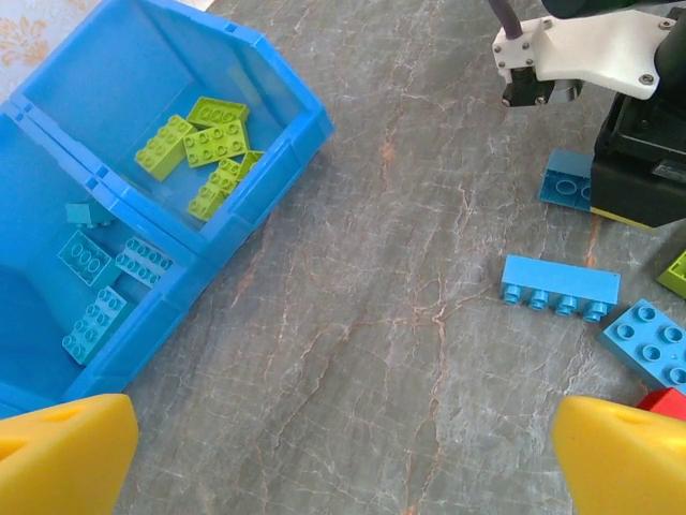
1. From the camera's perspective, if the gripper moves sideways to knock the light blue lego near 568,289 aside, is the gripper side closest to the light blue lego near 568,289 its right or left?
Right.
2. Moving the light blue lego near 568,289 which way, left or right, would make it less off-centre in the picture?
Left.
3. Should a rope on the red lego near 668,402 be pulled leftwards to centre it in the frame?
Yes.
